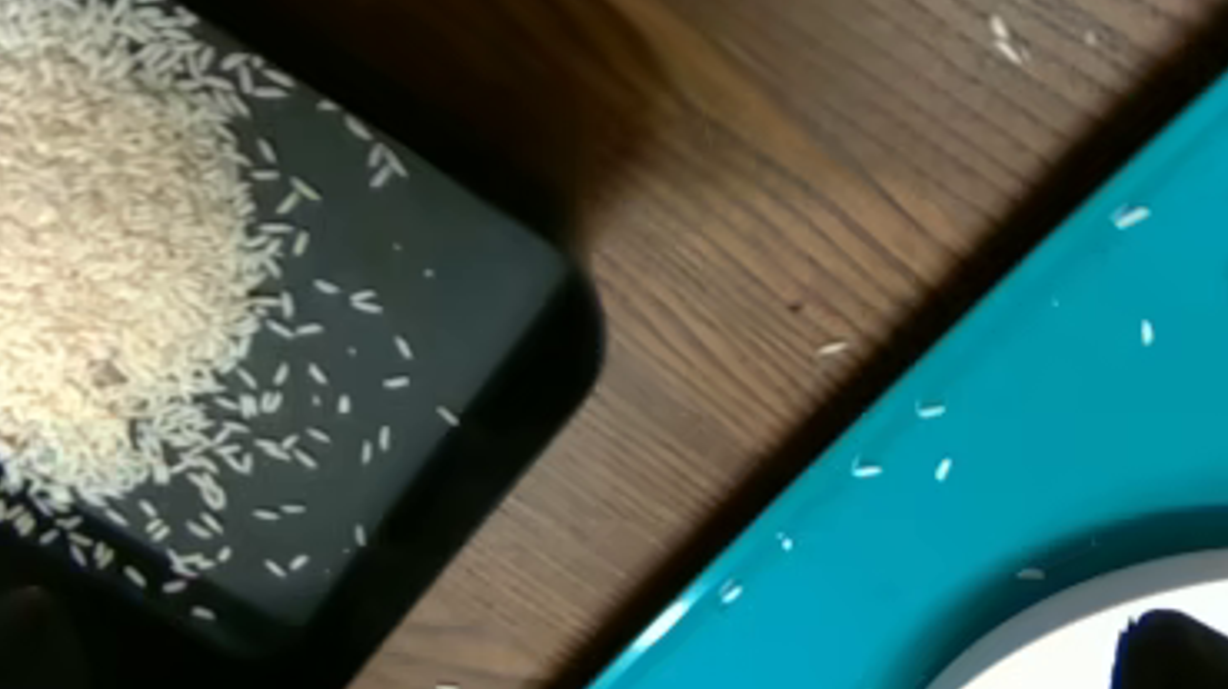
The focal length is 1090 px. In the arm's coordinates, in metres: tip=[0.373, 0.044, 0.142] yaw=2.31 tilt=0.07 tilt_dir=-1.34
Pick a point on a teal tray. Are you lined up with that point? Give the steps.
Teal tray: at (1139, 451)
Where the gripper would land: (640, 142)
Error right in the picture ~ 0.117 m
Error up in the picture ~ -0.067 m
Picture right, in the arm's axes = (cos(yaw), sin(yaw)) = (cos(2.31), sin(2.31)) = (-0.674, 0.739)
Picture up, in the arm's axes = (-sin(yaw), cos(yaw)) = (-0.739, -0.674)
Move = error right * picture right + error up * picture up = 0.117 * (-0.674, 0.739) + (-0.067) * (-0.739, -0.674) = (-0.029, 0.132) m
New position = tip + move = (0.373, 0.044) + (-0.029, 0.132) = (0.344, 0.176) m
Distance to move = sqrt((-0.029)**2 + 0.132**2) = 0.135 m
Lined up (within 0.02 m)? 0.135 >= 0.02, so no
